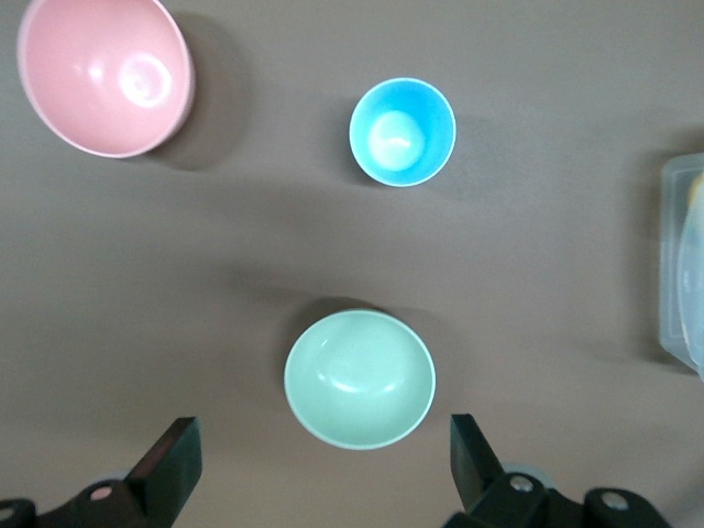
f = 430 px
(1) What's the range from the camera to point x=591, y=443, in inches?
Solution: 17.4 in
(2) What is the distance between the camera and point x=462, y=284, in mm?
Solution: 413 mm
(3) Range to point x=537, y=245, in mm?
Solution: 401 mm
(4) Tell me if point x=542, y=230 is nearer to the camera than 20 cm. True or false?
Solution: false
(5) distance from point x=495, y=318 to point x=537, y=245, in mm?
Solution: 80 mm
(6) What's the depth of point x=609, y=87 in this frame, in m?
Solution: 0.367 m
